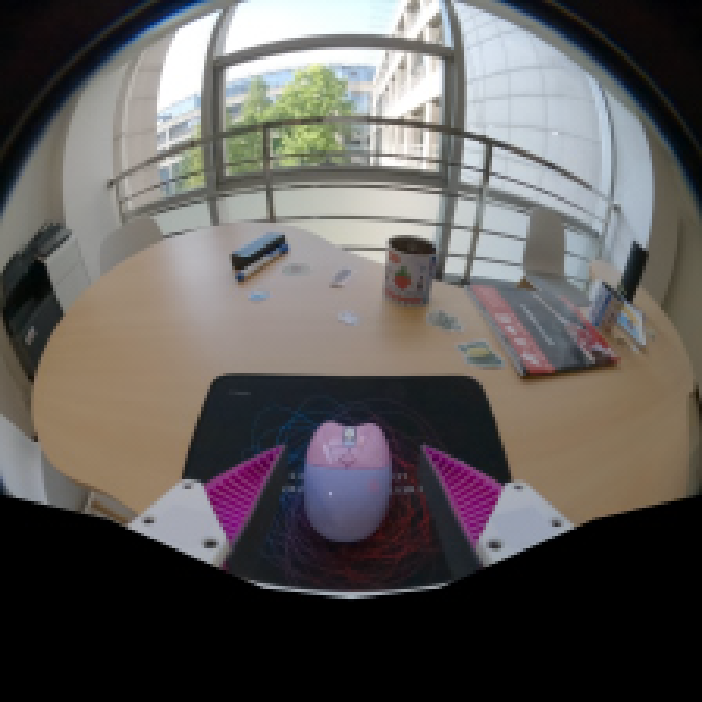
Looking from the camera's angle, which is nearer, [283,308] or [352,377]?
[352,377]

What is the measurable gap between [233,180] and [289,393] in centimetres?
175.5

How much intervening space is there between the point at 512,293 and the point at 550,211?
120.1cm

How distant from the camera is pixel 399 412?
25.7 cm

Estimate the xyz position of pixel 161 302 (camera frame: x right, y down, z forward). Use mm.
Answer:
(-345, -86, 404)

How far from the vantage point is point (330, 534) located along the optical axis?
154 millimetres

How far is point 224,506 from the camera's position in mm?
86

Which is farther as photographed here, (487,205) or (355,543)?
(487,205)

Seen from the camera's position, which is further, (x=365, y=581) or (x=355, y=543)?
(x=355, y=543)

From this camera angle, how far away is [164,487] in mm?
182

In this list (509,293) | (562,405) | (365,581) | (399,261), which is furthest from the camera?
(509,293)

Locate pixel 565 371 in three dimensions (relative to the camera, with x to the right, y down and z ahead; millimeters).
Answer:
(302, 30, 297)

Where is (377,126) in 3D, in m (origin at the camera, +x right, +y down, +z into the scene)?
(0.149, -1.275, 1.167)

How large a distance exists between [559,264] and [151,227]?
2127mm

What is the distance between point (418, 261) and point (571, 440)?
298 mm

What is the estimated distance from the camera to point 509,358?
1.033 ft

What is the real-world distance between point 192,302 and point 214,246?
0.272 meters

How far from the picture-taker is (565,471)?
0.635 ft

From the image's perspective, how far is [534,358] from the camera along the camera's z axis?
306mm

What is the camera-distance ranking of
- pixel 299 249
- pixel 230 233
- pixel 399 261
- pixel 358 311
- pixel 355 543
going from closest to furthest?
pixel 355 543 → pixel 399 261 → pixel 358 311 → pixel 299 249 → pixel 230 233

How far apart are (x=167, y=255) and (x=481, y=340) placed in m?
0.742

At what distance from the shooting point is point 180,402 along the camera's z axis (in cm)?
25.4

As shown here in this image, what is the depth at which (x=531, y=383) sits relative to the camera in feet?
0.930
